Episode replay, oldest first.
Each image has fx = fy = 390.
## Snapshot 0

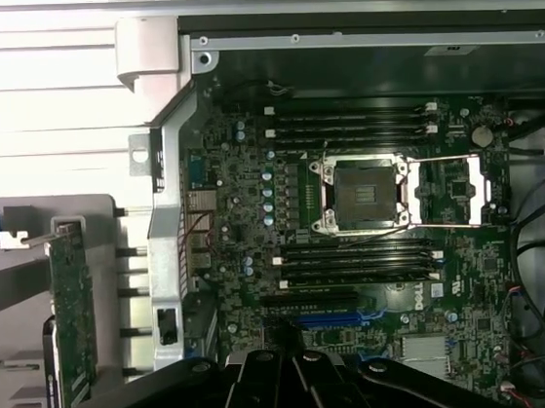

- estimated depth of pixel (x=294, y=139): 35.5 centimetres
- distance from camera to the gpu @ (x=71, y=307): 30.7 centimetres
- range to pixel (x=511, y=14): 21.6 centimetres
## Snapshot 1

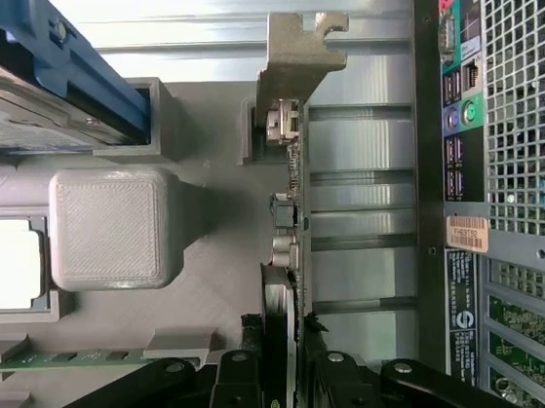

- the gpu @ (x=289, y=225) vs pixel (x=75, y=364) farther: pixel (x=75, y=364)
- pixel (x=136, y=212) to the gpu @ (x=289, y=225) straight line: 6.9 centimetres
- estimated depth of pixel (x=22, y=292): 20.5 centimetres
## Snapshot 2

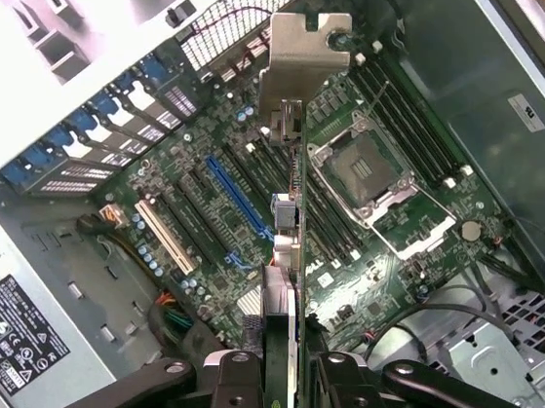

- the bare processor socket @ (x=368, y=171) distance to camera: 38.3 centimetres
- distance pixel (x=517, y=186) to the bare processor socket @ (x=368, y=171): 13.0 centimetres
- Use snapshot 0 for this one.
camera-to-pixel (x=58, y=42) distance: 36.6 centimetres
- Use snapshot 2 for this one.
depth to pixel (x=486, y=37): 25.7 centimetres
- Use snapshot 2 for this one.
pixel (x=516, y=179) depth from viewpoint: 33.7 centimetres
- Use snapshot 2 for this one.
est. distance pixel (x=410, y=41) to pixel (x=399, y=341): 29.4 centimetres
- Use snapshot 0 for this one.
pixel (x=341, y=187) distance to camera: 35.9 centimetres
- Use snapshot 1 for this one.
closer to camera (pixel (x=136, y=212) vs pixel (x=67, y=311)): pixel (x=136, y=212)
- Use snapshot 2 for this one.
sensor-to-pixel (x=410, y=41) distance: 34.7 centimetres
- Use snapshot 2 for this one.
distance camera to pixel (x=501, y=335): 30.6 centimetres
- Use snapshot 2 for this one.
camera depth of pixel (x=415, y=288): 38.6 centimetres
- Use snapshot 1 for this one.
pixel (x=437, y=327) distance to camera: 22.5 centimetres
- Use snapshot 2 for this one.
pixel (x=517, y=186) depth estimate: 34.1 centimetres
